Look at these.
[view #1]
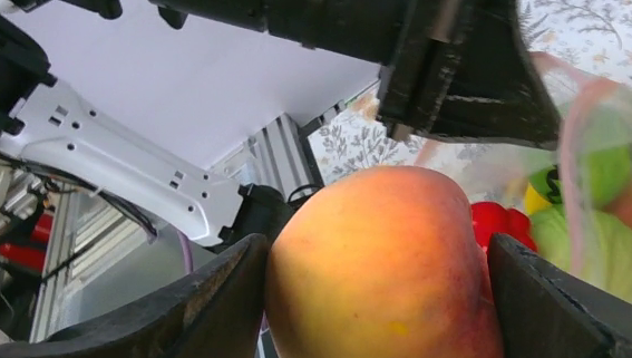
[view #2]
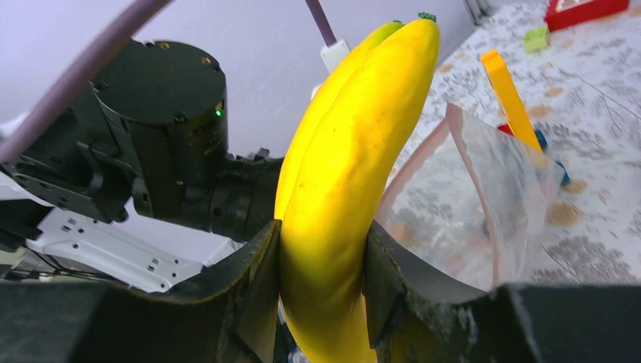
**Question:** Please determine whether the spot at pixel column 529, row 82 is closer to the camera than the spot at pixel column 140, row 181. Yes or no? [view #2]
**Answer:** No.

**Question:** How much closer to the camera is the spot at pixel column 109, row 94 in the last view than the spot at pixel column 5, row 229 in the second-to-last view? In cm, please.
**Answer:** 127.4 centimetres.

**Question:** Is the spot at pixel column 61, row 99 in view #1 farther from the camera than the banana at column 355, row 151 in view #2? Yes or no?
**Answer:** Yes.

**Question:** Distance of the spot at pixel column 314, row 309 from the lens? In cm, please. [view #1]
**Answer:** 12.1 centimetres.

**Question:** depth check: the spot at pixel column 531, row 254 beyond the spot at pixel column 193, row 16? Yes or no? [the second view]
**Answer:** No.

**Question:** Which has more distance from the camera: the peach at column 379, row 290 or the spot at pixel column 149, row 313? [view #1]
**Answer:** The peach at column 379, row 290.

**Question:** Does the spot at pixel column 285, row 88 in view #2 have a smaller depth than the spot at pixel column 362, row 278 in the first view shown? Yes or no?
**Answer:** No.

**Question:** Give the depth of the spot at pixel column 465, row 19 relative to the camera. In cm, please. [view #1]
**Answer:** 18.0 centimetres.

